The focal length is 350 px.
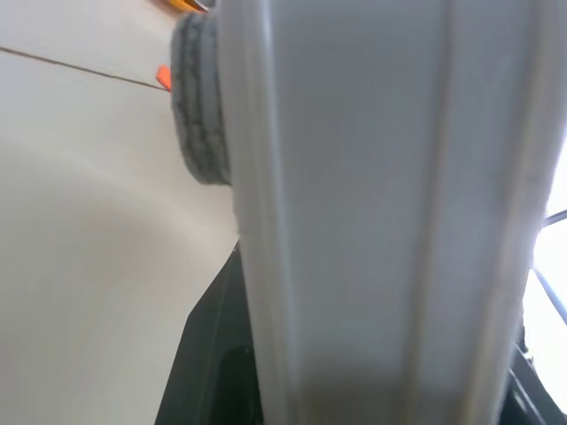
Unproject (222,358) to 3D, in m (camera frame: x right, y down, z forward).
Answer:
(-0.010, 0.024, 0.057)

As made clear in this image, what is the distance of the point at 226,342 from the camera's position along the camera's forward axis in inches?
2.30

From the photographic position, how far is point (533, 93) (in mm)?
45

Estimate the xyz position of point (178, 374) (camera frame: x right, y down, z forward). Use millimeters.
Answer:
(-17, 26, 57)

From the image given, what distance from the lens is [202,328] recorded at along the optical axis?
0.202ft

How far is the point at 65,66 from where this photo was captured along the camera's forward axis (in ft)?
0.700

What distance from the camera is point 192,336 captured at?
0.201ft

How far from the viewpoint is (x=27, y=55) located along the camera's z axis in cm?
19.6

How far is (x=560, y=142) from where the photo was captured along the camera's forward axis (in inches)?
1.82

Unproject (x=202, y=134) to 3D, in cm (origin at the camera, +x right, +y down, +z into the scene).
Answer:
(-1.3, -1.2, 5.4)

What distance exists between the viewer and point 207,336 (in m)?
0.060

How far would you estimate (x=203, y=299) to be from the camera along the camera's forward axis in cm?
6.6
